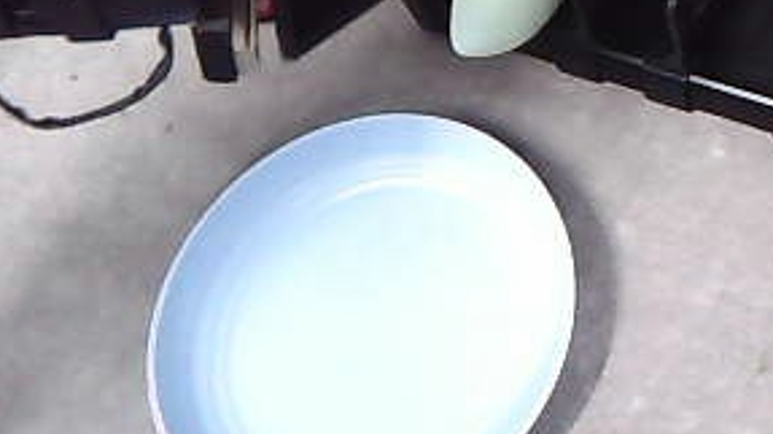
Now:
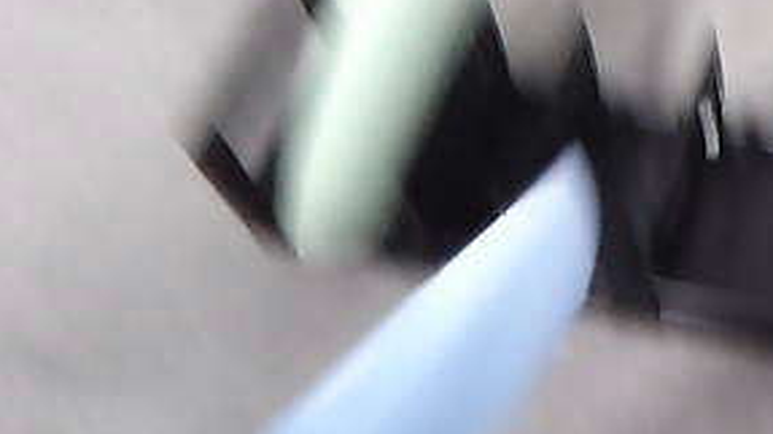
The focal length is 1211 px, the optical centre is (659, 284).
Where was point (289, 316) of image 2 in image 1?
[453, 109]
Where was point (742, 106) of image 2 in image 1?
out of view
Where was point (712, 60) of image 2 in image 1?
out of view
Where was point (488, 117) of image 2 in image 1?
out of view
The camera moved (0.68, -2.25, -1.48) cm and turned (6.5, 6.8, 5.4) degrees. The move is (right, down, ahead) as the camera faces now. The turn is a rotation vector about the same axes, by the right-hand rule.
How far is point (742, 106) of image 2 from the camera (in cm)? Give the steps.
In image 1: out of view, so can't triangulate
Depth by eye ≈ 62.5 cm
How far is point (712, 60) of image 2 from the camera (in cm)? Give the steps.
In image 1: out of view, so can't triangulate
Depth by eye ≈ 58.5 cm
